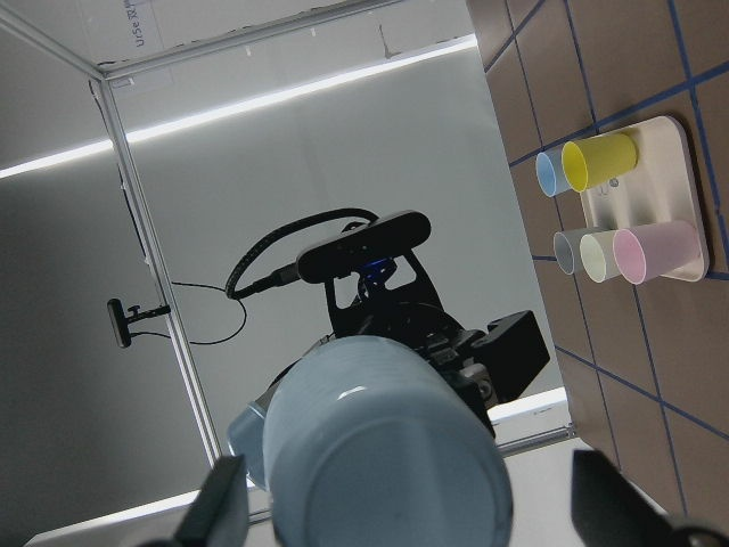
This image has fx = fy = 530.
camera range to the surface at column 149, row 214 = 135.1 centimeters.
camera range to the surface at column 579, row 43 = 83.7 centimeters.
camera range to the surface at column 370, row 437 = 15.7 centimeters.
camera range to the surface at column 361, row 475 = 15.7 centimeters.
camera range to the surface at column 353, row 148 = 208.6 centimeters.
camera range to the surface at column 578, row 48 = 84.6 centimeters.
